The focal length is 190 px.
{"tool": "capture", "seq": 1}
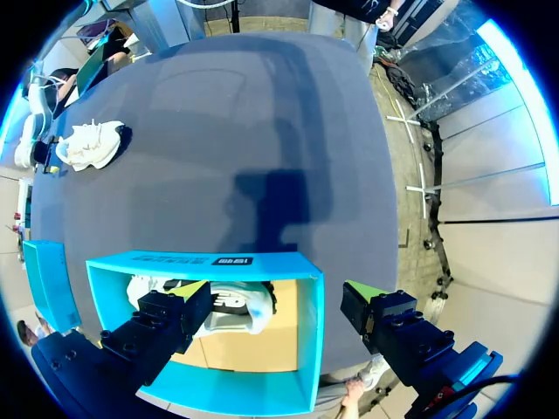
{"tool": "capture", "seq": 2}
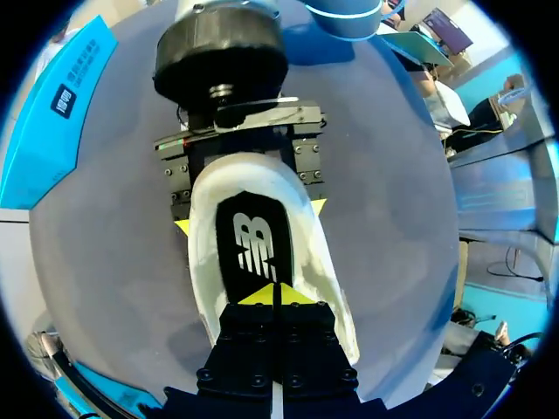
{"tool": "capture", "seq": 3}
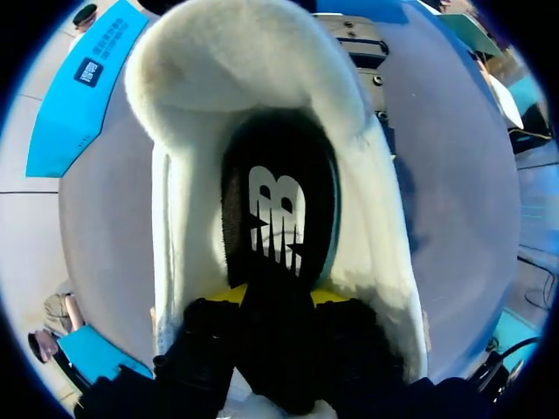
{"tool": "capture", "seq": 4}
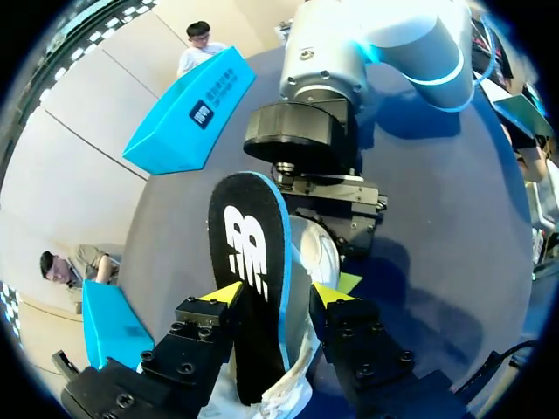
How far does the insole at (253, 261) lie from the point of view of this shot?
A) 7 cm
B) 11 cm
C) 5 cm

B)

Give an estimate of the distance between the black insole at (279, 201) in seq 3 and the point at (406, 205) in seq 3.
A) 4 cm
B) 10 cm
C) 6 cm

B)

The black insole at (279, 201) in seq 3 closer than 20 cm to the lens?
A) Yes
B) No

A)

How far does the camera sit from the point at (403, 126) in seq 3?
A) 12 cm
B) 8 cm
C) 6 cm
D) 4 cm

A)

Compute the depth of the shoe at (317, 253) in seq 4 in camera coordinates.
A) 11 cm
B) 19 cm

A)

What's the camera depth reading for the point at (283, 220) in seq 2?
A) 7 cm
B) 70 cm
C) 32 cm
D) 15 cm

D)

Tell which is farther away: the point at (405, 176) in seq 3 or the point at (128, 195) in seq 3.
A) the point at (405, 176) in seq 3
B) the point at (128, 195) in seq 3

B)

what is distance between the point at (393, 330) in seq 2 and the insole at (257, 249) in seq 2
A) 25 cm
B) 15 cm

A)

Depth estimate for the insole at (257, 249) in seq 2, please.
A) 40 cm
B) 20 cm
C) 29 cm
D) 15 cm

D)

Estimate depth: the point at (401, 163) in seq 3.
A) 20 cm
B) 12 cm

B)

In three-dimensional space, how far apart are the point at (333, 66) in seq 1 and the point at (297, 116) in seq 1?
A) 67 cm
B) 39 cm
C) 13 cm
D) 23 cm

D)

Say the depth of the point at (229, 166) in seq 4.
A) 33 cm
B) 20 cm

A)

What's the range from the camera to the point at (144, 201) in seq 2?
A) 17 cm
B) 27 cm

A)

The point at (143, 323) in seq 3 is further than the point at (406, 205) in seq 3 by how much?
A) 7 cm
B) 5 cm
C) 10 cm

B)

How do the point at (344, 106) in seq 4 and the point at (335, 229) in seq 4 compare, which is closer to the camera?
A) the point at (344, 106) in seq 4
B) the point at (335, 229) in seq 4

A)

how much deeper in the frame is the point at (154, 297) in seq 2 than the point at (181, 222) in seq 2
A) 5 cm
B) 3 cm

B)

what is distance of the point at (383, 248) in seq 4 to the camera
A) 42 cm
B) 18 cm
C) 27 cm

B)

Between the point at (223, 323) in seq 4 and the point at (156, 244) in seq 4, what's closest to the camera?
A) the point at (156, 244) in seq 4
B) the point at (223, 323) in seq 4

B)

